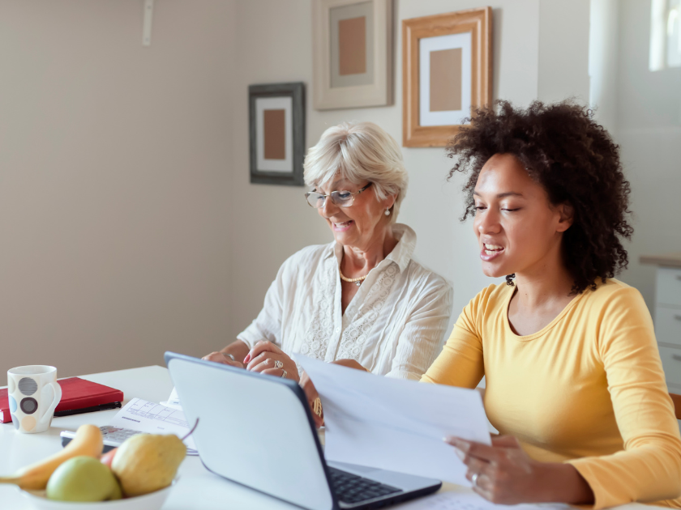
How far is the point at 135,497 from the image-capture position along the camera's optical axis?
871 mm

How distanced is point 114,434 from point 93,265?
73.9 inches

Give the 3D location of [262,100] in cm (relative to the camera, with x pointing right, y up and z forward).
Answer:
(-35, 69, 343)

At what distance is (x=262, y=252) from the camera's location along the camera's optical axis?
3505 millimetres

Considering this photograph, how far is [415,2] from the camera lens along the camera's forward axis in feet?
9.32

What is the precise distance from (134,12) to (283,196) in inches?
38.6

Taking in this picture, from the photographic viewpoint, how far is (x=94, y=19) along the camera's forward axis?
9.81 feet

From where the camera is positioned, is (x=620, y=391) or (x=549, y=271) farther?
(x=549, y=271)

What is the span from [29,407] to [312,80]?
7.19 feet

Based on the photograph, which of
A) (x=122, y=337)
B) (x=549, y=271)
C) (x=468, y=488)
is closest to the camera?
(x=468, y=488)

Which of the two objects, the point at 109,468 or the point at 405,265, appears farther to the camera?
the point at 405,265

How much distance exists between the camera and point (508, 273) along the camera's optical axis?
4.41 feet

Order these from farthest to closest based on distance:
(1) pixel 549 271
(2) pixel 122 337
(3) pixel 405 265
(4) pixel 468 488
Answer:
(2) pixel 122 337 → (3) pixel 405 265 → (1) pixel 549 271 → (4) pixel 468 488

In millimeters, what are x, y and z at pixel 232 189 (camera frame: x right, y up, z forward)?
(-511, 308, 3599)

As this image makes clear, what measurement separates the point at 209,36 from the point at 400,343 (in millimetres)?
2148

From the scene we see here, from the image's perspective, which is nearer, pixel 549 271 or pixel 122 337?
pixel 549 271

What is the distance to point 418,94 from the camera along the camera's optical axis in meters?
2.84

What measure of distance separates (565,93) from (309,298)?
1.24 m

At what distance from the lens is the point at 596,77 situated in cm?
367

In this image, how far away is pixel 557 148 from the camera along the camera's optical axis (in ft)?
4.26

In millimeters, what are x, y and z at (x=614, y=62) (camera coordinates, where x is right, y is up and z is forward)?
(1363, 956, 3809)

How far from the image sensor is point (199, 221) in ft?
11.4

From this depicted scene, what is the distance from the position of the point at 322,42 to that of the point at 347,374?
2446 millimetres
